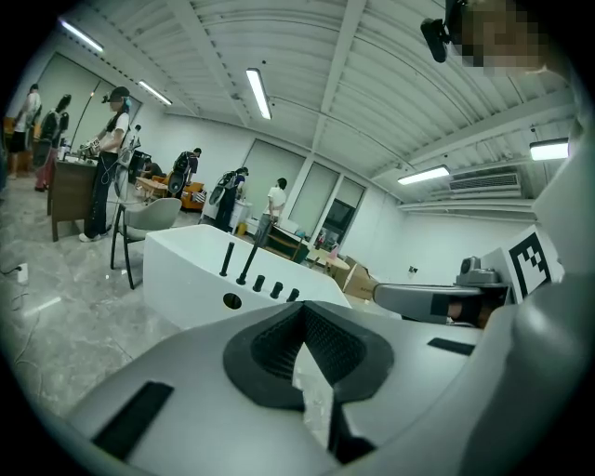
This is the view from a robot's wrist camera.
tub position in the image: column 181, row 270
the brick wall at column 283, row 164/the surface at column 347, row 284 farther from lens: brick wall not found
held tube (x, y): not in this picture
